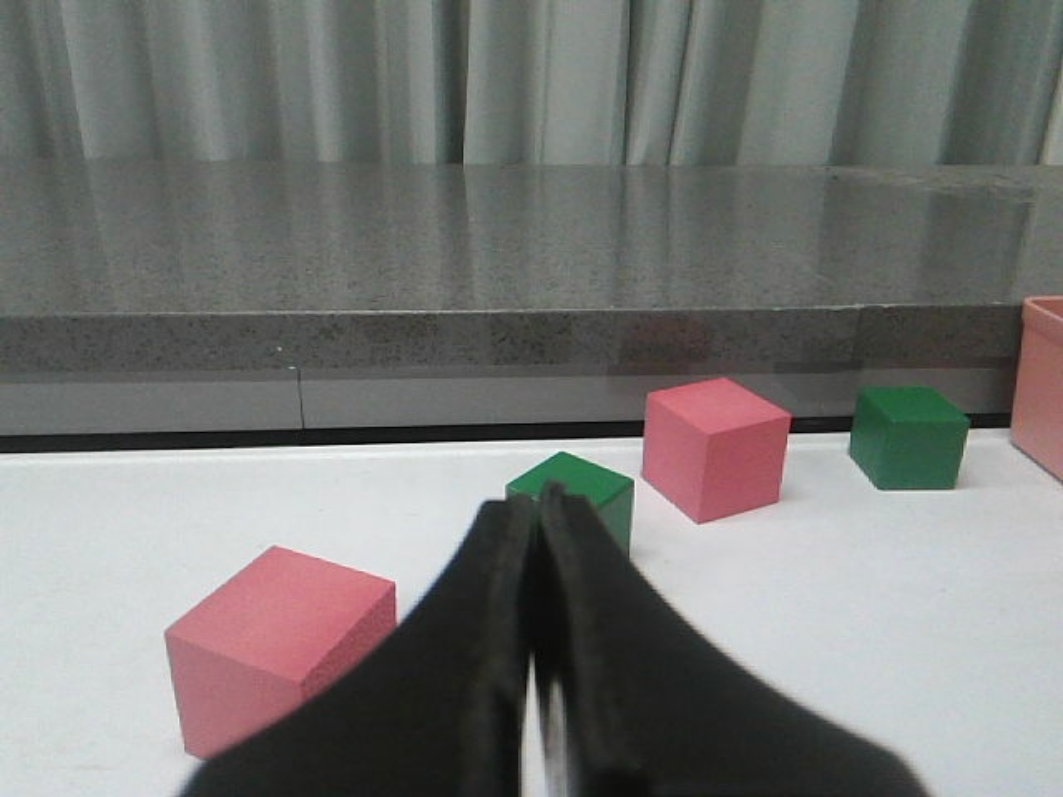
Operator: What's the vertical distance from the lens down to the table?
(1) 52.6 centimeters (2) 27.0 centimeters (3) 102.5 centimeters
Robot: (2) 27.0 centimeters
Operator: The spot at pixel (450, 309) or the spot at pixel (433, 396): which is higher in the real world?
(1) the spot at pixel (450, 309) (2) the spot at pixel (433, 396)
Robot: (1) the spot at pixel (450, 309)
